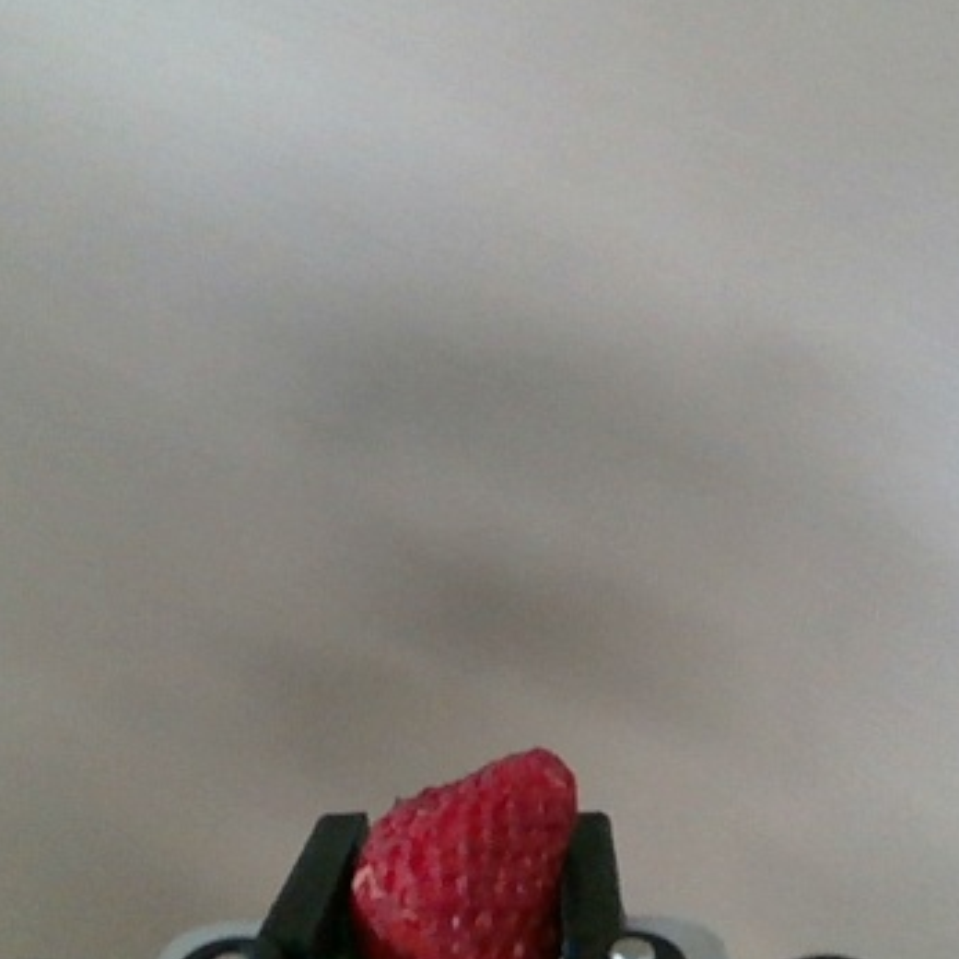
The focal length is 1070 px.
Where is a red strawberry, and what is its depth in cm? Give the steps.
Pixel: (460, 866)
Edges: (352, 881), (557, 906)
Apparent size = sqrt((557 - 352)^2 + (906 - 881)^2) = 207 px
Real size: about 2.6 cm
Distance = focal length * real size / apparent size = 1070 * 2.6 / 207 = 13.4 cm
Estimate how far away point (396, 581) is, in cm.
27.1
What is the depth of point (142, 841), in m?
0.292
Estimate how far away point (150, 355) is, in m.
0.285
